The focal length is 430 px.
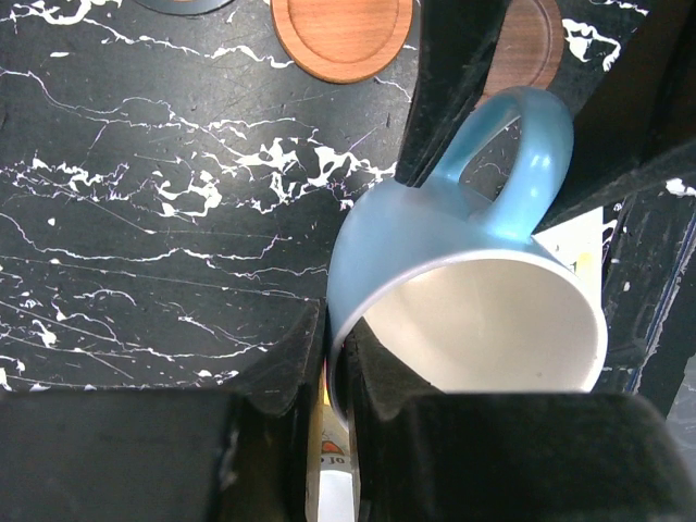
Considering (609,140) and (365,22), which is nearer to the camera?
(609,140)

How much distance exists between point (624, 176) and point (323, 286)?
24.3 centimetres

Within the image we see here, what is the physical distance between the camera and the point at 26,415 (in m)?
0.033

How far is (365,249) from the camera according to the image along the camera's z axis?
0.427 ft

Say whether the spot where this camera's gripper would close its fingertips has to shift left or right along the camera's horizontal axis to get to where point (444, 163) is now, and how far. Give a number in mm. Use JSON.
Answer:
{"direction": "right", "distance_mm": 42}

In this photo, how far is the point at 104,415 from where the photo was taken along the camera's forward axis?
3.3cm

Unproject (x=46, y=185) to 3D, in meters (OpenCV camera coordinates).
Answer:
(-0.188, -0.050, 0.269)

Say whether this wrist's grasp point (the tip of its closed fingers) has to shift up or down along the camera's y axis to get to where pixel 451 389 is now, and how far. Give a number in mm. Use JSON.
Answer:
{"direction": "down", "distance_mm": 30}

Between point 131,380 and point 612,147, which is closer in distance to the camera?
point 612,147

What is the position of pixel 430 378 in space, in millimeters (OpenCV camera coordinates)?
(36, 46, 169)

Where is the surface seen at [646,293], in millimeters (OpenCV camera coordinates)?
(267, 26, 367)

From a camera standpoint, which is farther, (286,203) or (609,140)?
(286,203)

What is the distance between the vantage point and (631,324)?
373 millimetres

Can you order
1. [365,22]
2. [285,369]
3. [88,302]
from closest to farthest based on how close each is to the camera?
[285,369] < [365,22] < [88,302]

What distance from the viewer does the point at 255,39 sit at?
0.872ft

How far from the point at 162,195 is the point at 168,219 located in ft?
0.053

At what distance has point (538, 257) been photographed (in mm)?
106

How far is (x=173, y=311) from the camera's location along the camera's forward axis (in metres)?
0.304

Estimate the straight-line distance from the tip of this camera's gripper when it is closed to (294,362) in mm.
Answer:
56

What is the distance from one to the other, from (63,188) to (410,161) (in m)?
0.256

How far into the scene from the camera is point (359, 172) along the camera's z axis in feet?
0.979

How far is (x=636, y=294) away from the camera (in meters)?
0.366

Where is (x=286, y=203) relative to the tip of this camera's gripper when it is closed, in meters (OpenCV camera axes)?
(-0.035, -0.060, 0.147)

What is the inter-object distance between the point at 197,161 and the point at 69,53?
94 mm

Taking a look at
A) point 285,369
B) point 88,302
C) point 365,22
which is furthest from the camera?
point 88,302

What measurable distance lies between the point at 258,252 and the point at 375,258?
19.3cm

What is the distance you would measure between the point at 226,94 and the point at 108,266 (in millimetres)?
141
